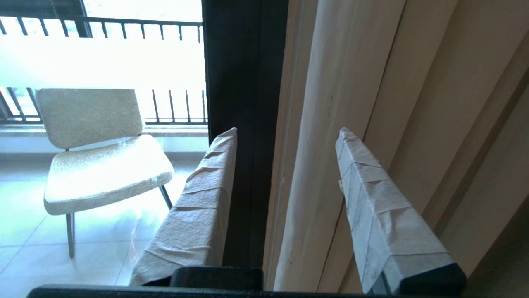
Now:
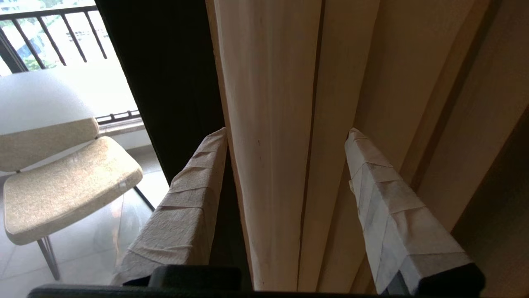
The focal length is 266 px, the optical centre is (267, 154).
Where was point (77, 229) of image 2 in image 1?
[100, 215]
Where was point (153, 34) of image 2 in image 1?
[235, 29]
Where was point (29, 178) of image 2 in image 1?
[75, 157]
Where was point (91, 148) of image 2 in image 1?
[133, 142]
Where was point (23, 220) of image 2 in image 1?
[60, 193]
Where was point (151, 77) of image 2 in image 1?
[222, 66]
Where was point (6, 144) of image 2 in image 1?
[66, 123]
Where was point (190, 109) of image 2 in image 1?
[248, 102]
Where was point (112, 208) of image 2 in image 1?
[135, 203]
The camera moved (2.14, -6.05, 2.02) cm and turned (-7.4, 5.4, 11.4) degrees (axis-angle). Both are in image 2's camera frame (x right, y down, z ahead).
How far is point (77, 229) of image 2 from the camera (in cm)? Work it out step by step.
Same point in image 1: (100, 215)
Lens distortion: small
Corrected for the turn = (100, 215) rotated by (7.4, -5.4, -11.4) degrees = (82, 218)
Parallax in y = 218 − 229 = -11 px
Pixels from centre = 218 − 154 = 64 px
Depth = (focal length × move down − pixels from centre × move ahead) / parallax = (266 × (-6.05) − 64 × 2.02) / (-11) = (-1609.3 − 129.28) / (-11) = -1738.58 / (-11) = 158.1 cm
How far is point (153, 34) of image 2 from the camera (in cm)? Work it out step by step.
Same point in image 1: (235, 29)
Lens distortion: small
Corrected for the turn = (235, 29) rotated by (7.4, -5.4, -11.4) degrees = (176, -6)
Parallax in y = -6 − 34 = -40 px
Pixels from centre = -6 − 154 = -160 px
Depth = (focal length × move down − pixels from centre × move ahead) / parallax = (266 × (-6.05) − (-160) × 2.02) / (-40) = (-1609.3 − (-323.2)) / (-40) = -1286.1 / (-40) = 32.2 cm
